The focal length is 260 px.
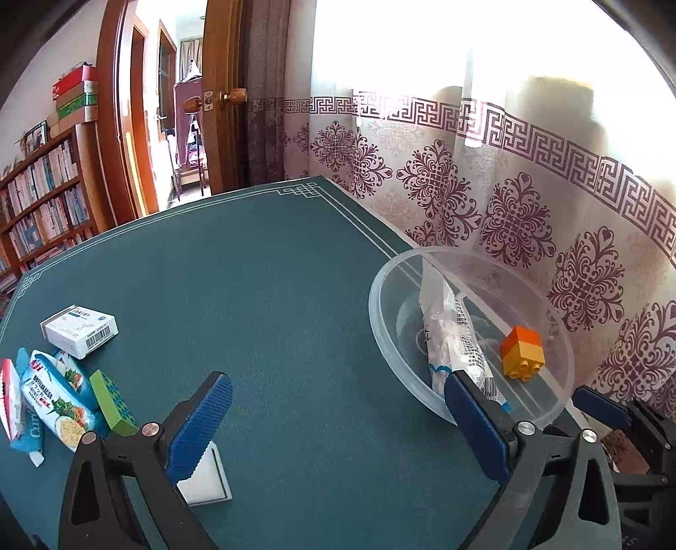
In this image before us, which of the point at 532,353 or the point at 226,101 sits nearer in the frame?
the point at 532,353

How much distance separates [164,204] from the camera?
7.309 feet

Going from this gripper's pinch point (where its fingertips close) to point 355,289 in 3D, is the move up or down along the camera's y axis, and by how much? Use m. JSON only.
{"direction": "up", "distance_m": 0.043}

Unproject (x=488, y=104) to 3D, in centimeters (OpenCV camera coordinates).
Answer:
(15.1, -19.6, 17.7)

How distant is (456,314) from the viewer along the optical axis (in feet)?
0.623

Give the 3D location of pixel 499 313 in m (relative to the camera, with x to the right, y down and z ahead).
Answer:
(0.189, 0.019, 0.266)

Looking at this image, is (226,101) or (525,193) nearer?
(525,193)

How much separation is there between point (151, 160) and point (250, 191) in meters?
2.365

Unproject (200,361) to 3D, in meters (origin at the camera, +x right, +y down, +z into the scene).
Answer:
(-0.121, 0.055, 0.197)

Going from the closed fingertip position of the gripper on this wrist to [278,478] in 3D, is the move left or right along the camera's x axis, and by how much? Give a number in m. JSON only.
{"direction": "left", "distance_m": 0.041}

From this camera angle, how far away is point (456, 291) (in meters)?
0.283

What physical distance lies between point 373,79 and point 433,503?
0.520 m

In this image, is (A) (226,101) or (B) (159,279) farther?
(A) (226,101)

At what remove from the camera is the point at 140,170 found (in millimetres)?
1609

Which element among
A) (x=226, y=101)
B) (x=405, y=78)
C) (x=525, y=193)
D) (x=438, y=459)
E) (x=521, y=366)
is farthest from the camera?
(x=226, y=101)

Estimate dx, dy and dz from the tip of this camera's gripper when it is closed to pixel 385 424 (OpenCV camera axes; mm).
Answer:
(34, 59, 42)

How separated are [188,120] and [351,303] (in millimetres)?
2726

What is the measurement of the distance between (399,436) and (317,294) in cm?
15.9

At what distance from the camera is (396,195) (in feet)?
1.406

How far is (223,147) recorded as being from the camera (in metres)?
0.598

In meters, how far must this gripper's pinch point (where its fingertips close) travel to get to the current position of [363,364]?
0.085

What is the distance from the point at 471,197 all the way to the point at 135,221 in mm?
554

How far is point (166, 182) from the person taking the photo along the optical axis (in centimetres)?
226.5

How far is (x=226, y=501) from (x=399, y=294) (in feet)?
0.774

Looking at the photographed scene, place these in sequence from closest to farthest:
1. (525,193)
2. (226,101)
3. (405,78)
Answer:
(525,193)
(405,78)
(226,101)

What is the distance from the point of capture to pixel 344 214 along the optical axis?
1.300 feet

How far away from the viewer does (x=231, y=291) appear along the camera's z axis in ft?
0.854
